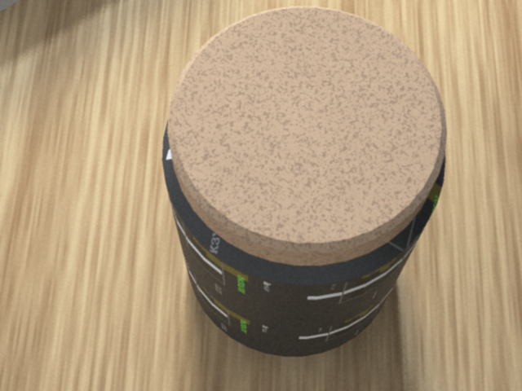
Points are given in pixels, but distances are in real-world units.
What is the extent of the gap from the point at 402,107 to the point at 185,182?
0.07 metres

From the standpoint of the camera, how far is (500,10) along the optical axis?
39.6 cm

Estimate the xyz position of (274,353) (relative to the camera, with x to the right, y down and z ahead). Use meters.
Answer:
(0.005, 0.063, 0.321)

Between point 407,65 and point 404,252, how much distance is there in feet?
0.18

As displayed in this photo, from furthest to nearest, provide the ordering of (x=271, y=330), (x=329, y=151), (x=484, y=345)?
(x=484, y=345) → (x=271, y=330) → (x=329, y=151)

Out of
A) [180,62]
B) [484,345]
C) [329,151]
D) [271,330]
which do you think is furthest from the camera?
[180,62]

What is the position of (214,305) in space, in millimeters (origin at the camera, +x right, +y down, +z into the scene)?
(-17, 40, 297)

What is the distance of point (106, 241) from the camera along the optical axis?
1.142 feet

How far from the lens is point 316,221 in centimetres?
22.0

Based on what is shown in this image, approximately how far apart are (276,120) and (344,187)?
2.8cm

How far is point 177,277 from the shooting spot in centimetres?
34.2

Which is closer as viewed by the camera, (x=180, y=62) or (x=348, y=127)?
(x=348, y=127)

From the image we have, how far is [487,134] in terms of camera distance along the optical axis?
1.212ft

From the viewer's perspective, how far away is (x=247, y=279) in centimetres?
24.1

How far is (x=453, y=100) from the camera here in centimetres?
37.6

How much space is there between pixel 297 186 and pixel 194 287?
0.351 feet

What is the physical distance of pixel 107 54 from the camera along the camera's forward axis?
385mm

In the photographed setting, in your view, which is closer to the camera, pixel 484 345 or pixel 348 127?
pixel 348 127

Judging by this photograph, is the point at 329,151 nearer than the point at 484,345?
Yes

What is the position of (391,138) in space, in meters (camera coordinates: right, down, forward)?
(0.037, -0.016, 0.230)

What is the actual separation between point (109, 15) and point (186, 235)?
18.0cm

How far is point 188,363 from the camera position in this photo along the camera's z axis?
1.075 ft

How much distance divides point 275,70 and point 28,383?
0.560 feet
